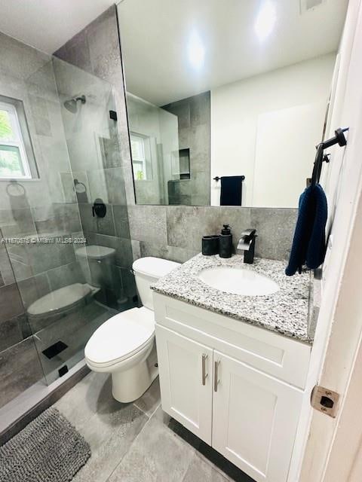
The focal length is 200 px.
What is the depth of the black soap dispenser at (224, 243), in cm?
120.4
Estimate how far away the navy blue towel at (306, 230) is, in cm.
60.0
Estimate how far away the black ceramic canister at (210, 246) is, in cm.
125.6
